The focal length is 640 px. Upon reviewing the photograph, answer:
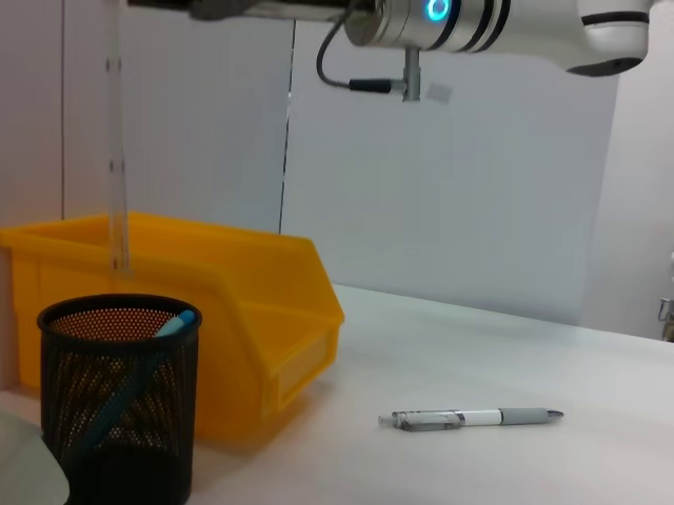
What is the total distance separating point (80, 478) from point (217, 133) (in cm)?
45.4

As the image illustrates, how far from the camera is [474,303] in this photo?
820mm

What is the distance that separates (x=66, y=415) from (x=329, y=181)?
57.6 centimetres

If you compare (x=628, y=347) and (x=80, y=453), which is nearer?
(x=80, y=453)

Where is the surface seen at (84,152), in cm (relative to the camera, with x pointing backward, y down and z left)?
(-52.0, -8.3, 19.7)

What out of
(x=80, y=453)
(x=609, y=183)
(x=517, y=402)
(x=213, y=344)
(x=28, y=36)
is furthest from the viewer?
(x=609, y=183)

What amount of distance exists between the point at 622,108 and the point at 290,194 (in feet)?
5.951

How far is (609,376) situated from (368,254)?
342 millimetres

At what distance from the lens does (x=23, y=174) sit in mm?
466

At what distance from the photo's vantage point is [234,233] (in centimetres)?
52.9

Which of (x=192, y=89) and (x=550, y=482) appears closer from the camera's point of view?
(x=550, y=482)

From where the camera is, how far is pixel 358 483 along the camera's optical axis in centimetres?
39.1

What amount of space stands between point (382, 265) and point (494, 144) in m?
0.208

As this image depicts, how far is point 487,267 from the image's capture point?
807mm

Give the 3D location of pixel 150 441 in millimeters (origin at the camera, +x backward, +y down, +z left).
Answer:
(-326, 94, 90)

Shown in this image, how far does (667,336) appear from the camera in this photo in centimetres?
214.6

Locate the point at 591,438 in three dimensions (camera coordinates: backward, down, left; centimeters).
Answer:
(-47.9, 13.6, -19.3)

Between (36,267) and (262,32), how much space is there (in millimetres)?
436

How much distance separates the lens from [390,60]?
2.624 feet

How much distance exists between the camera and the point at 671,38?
217.2 cm

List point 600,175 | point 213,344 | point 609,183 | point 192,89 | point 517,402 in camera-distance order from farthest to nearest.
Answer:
point 609,183
point 600,175
point 192,89
point 517,402
point 213,344

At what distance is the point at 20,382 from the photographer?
0.488m

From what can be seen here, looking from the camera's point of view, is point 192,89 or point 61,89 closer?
point 61,89
